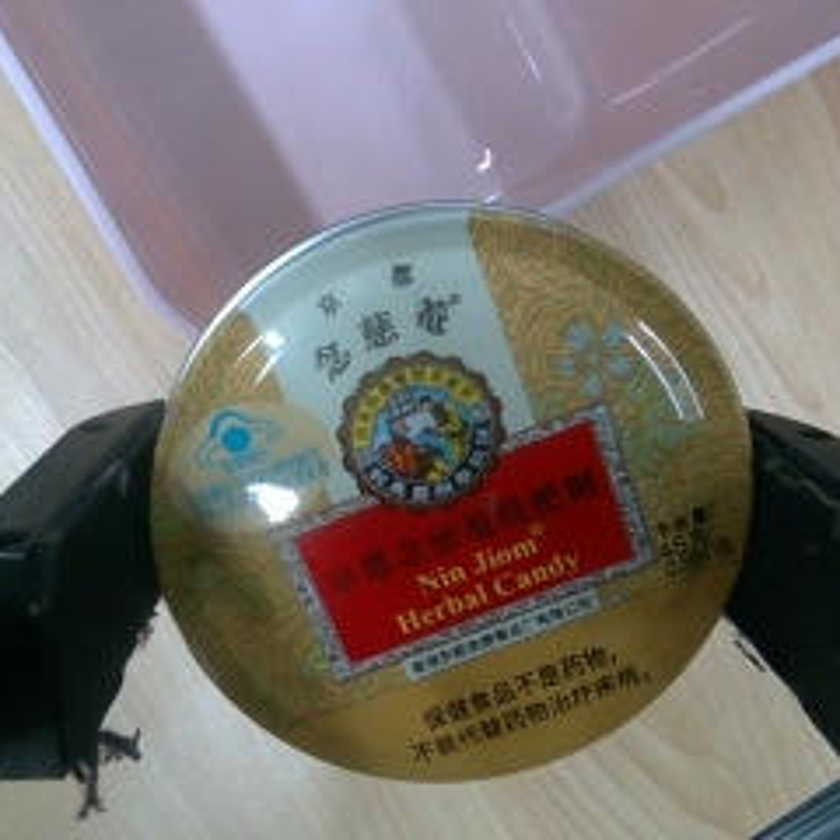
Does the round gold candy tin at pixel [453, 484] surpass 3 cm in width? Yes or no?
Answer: yes
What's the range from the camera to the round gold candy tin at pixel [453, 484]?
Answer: It's 8.0 cm away.
